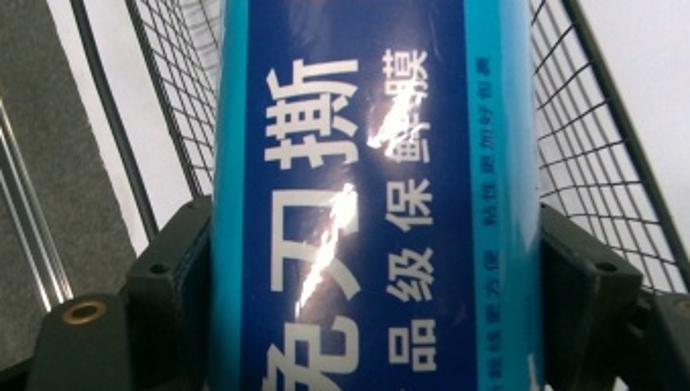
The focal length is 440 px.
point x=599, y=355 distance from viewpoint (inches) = 2.7
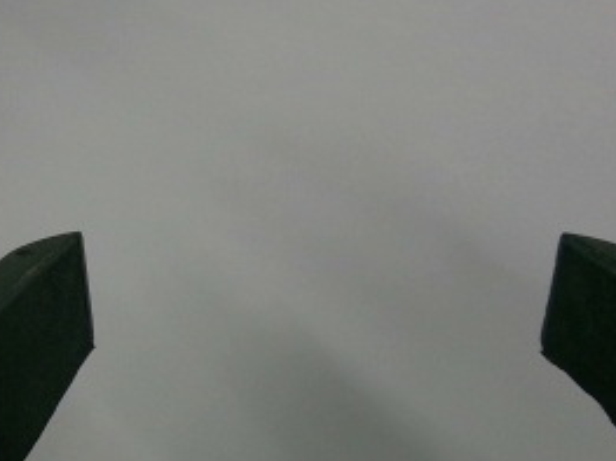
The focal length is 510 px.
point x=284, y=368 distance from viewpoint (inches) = 5.6
